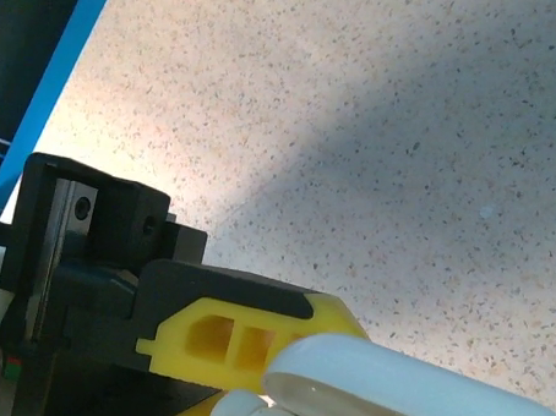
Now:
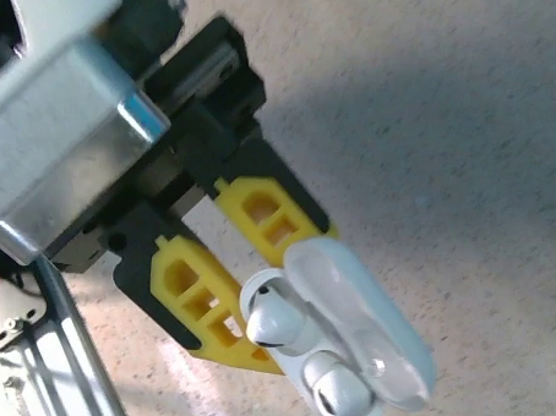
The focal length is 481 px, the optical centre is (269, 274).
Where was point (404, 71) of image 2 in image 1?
[412, 73]
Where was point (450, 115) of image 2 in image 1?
[484, 101]
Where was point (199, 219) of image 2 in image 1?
hidden
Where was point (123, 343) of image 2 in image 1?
out of view
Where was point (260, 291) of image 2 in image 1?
moved
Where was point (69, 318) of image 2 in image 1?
out of view
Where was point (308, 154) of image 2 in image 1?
[340, 204]
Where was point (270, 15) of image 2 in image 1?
[250, 74]
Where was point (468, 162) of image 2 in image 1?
[528, 145]
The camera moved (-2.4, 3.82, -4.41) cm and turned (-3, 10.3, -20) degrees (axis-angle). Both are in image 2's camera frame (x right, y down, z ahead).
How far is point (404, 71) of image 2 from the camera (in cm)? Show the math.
Same point in image 1: (412, 73)
Lens distortion: small
Without the rotation = (412, 73) rotated by (3, -10.3, 20) degrees = (387, 99)
Disparity in y = 99 − 71 = 28 px
Pixels from centre = 99 − 274 = -175 px
Depth = (focal length × move down − pixels from centre × move ahead) / disparity = (481 × 3.82 − (-175) × (-4.41)) / 28 = (1837.42 − 771.75) / 28 = 1065.67 / 28 = 38.1 cm
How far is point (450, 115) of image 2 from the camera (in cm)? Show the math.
Same point in image 1: (484, 101)
Lens distortion: small
Without the rotation = (484, 101) rotated by (3, -10.3, 20) degrees = (438, 151)
Disparity in y = 151 − 115 = 36 px
Pixels from centre = 151 − 274 = -123 px
Depth = (focal length × move down − pixels from centre × move ahead) / disparity = (481 × 3.82 − (-123) × (-4.41)) / 36 = (1837.42 − 542.43) / 36 = 1294.99 / 36 = 36.0 cm
